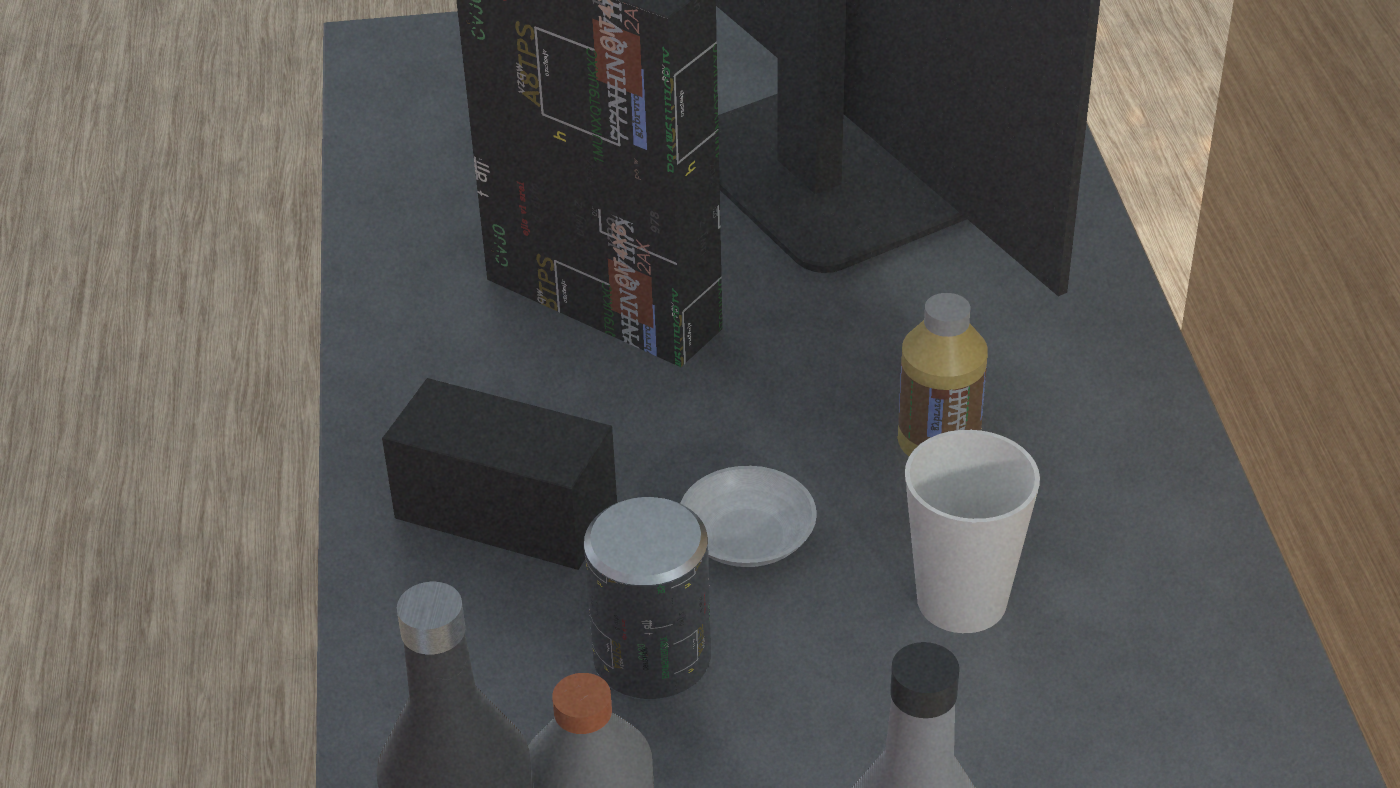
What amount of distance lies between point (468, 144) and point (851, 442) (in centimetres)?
47.3

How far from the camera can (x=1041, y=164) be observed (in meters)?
1.48

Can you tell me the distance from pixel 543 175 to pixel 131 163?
1750 millimetres

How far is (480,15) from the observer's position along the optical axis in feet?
4.94

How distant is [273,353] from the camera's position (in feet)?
9.28

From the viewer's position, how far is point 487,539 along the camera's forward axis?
1.46 meters

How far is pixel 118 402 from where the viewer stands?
2.76 m

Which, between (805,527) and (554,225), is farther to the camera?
(554,225)

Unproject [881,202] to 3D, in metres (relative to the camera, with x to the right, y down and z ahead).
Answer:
(0.142, -0.150, 1.720)

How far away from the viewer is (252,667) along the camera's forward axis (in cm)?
242.6

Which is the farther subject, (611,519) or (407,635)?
(611,519)

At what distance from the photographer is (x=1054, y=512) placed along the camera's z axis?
1472mm

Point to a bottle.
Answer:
(941, 373)

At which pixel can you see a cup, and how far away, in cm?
[967, 549], 133.0 cm

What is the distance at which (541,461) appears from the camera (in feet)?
4.63

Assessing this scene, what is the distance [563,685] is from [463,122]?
0.81 m

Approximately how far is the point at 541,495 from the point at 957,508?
0.27 m

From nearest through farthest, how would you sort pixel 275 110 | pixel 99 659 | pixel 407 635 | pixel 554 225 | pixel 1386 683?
pixel 407 635 → pixel 554 225 → pixel 1386 683 → pixel 99 659 → pixel 275 110

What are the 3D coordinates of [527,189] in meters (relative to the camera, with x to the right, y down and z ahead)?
(-0.124, -0.147, 1.581)
